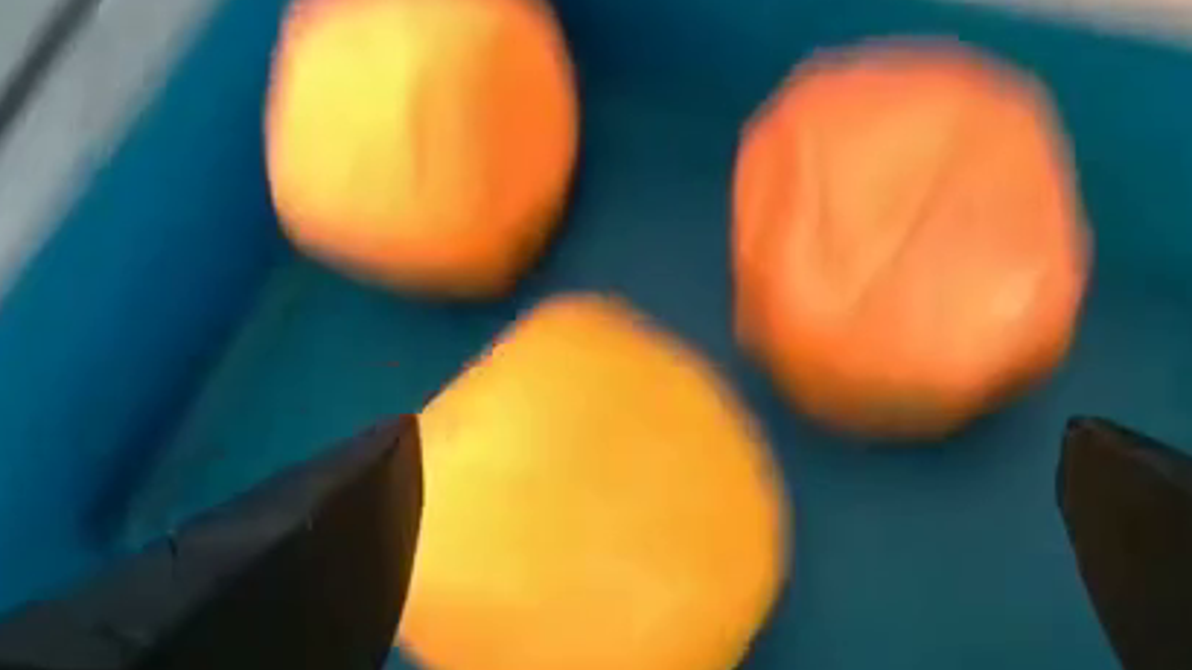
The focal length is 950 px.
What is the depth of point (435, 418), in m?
0.163
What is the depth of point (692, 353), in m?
0.234
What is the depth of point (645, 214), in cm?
25.2
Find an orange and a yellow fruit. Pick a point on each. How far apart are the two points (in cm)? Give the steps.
Orange: at (421, 126), depth ≈ 20.5 cm
Yellow fruit: at (604, 531), depth ≈ 15.5 cm
Offset across the image ≈ 8.6 cm
Depth offset = 20.5 - 15.5 = 5.0 cm
Distance = √(offset across the image² + depth offset²) = √(8.6² + 5.0²) = 9.9 cm
